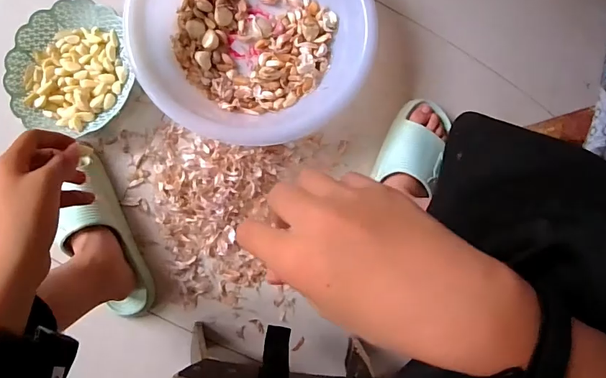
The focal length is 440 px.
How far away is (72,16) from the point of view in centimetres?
55.5

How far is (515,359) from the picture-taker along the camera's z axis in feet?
0.55

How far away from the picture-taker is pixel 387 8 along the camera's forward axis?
2.150 feet

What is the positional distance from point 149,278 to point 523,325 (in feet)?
1.76

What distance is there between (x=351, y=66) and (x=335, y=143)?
0.400ft

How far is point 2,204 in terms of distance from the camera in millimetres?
235

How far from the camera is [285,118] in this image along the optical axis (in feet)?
2.01

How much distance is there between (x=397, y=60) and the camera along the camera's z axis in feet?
2.16

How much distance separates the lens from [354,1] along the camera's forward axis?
577mm

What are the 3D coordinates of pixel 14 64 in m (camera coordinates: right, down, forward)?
(-0.424, -0.183, 0.536)

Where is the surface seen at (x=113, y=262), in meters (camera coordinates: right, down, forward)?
(-0.245, 0.100, 0.536)

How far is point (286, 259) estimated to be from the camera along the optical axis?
200 millimetres

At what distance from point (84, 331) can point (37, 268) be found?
0.43 m

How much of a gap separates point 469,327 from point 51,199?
25.4 centimetres

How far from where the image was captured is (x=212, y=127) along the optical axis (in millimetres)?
593

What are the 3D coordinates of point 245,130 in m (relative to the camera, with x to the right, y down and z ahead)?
(-0.079, -0.082, 0.611)
